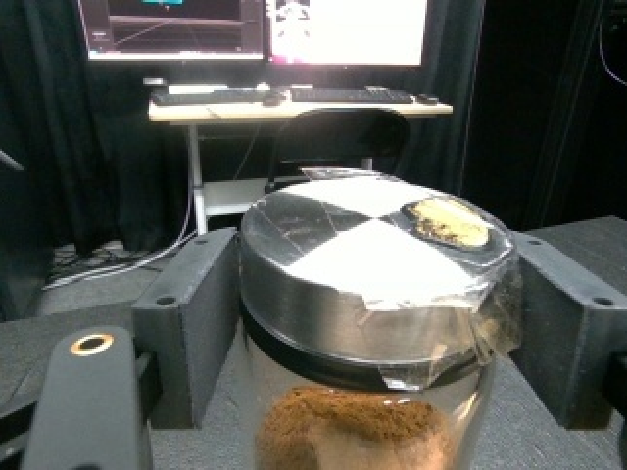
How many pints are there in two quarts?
There are four pints in two quarts.

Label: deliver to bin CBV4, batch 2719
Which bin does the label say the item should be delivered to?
The label says it should go to bin CBV4.

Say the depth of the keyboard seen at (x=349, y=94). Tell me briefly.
I'd say 1.57 m.

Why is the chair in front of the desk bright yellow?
The chair in front of the desk is actually black, not yellow.

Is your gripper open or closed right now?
Open, around a jar

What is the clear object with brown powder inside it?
A jar

